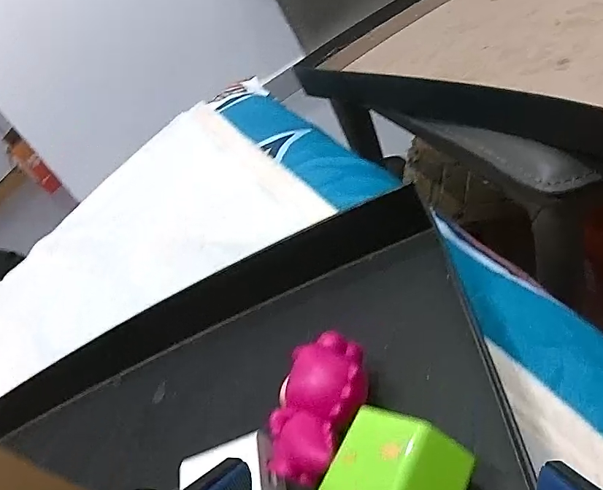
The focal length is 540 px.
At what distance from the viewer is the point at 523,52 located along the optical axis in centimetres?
42.7

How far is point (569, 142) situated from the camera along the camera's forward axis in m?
0.304

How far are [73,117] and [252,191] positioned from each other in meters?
1.245

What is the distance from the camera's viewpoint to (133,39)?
4.617 feet

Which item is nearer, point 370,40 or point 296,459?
point 296,459

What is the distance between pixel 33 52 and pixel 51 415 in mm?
1261

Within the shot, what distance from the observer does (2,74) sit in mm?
1284

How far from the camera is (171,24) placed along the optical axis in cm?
143.1

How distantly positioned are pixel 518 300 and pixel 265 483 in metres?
0.149

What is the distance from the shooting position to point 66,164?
1.495 m

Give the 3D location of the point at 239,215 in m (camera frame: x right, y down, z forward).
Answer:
(-0.046, -0.023, 0.400)

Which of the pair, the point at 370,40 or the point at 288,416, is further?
the point at 370,40

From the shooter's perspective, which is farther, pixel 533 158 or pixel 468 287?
pixel 533 158

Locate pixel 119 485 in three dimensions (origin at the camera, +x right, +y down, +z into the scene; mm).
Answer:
(-114, 137, 289)

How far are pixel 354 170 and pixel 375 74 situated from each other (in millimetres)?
99

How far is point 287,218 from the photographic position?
366 mm

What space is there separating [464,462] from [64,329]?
1.246 feet

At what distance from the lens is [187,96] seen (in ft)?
5.109

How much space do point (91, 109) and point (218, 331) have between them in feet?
4.367

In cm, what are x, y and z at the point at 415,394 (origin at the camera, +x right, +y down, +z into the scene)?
(5.1, 6.7, 23.5)

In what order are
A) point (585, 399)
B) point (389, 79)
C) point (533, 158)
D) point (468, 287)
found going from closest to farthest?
1. point (585, 399)
2. point (468, 287)
3. point (533, 158)
4. point (389, 79)

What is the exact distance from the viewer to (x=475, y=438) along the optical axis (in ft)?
0.677

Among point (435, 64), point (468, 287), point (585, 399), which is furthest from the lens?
point (435, 64)
